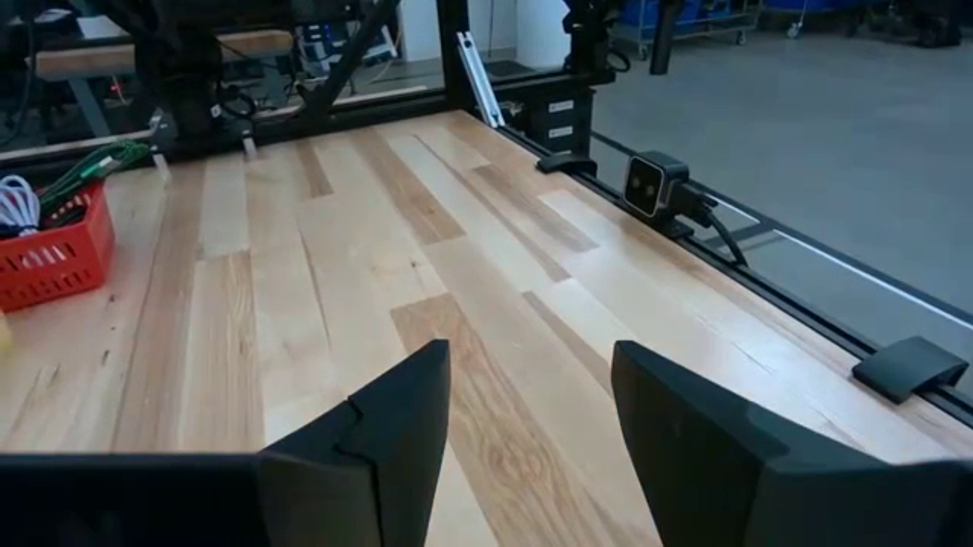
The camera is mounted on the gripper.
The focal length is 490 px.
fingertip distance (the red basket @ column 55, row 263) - 42.0 cm.
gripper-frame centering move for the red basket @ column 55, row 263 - Left 33.5 cm, then down 5.8 cm.
